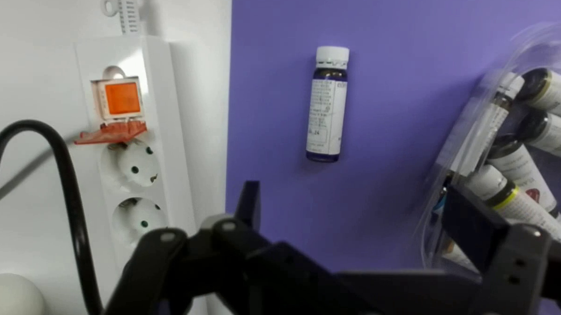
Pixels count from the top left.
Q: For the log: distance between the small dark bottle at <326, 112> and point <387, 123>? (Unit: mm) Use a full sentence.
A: The distance of the small dark bottle at <326, 112> from point <387, 123> is about 52 mm.
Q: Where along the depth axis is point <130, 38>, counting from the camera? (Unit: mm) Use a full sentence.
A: The image puts point <130, 38> at a depth of 216 mm.
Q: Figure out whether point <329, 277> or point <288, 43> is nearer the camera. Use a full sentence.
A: Out of point <288, 43> and point <329, 277>, closest to the camera is point <329, 277>.
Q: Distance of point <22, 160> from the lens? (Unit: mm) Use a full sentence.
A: The range from the camera to point <22, 160> is 283 mm.
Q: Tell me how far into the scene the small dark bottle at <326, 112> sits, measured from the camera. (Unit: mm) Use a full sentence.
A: The estimated depth of the small dark bottle at <326, 112> from the camera is 227 mm.
